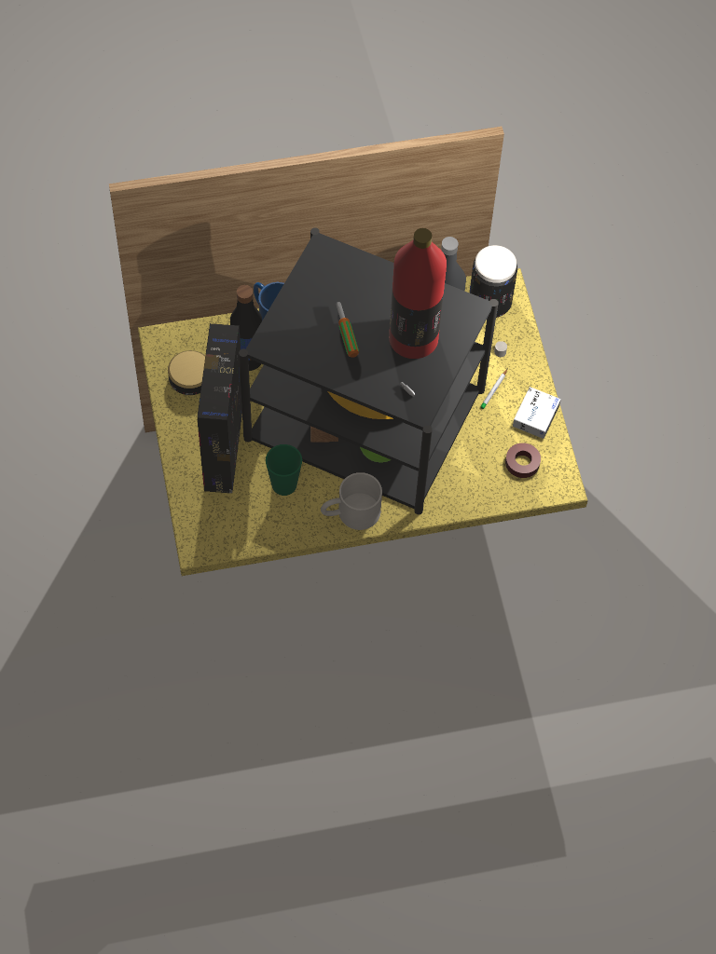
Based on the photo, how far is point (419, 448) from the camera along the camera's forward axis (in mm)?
3542

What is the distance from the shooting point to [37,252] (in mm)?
4905

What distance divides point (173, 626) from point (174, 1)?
1.85 m

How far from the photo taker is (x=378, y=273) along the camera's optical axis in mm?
3544

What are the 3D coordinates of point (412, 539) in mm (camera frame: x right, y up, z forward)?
(126, -146, 4546)

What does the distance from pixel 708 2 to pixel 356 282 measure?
7.414 ft

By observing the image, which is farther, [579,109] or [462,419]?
[579,109]

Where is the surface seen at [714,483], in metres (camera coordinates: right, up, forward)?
(0.843, -0.017, 4.636)

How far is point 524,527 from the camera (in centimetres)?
456.8

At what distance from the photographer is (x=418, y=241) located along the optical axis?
10.501 ft

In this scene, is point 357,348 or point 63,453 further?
point 63,453

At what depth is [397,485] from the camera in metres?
3.67

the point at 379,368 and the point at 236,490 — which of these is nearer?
the point at 379,368

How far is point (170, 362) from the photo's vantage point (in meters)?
3.76

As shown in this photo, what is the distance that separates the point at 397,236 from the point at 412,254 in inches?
37.02

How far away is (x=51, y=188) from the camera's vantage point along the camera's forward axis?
499.9 cm

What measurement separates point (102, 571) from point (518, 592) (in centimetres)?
95.5
